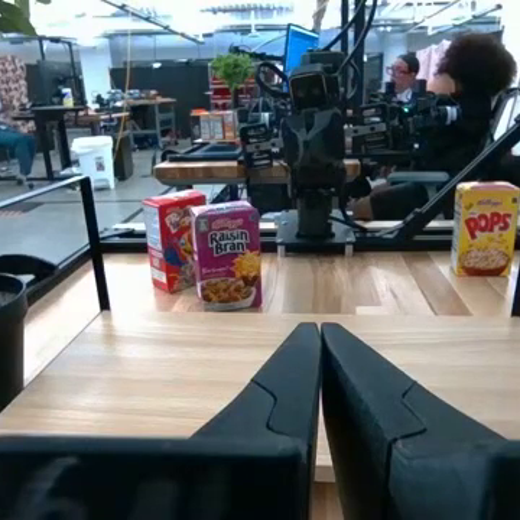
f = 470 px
Query: Could the gripper sweep through the whole right half of the photo and hit the red cereal box seen at (166, 208)?
Result: no
Query: Relative to the red cereal box seen at (166, 208), is the camera's pointing error a leftward one?
Result: no
